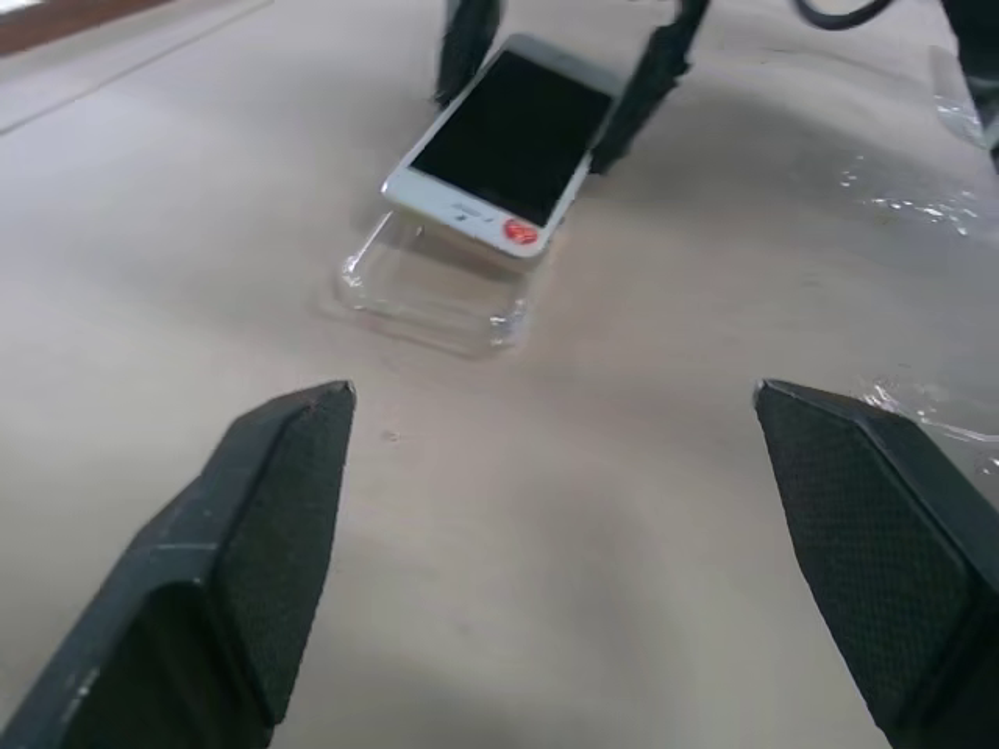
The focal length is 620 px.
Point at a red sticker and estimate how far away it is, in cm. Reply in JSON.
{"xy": [525, 234], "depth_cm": 19.2}
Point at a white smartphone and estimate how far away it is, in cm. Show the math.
Location: (497, 170)
Edges: (445, 110), (582, 178)
Size in the image = sqrt((582 - 445)^2 + (178 - 110)^2) = 153 px
Real size ≈ 5.4 cm
Distance = focal length * real size / size in the image = 620 * 5.4 / 153 = 21.9 cm
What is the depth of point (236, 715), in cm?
6.4
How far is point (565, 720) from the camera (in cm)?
10.8
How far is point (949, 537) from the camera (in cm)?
5.9
